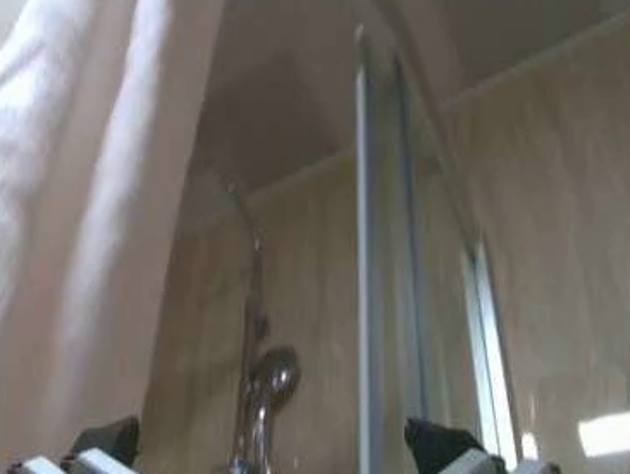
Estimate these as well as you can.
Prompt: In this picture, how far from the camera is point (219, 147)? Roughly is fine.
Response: 139 cm.

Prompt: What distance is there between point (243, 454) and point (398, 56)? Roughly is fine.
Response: 63 cm.

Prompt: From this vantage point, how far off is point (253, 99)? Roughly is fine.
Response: 132 cm.

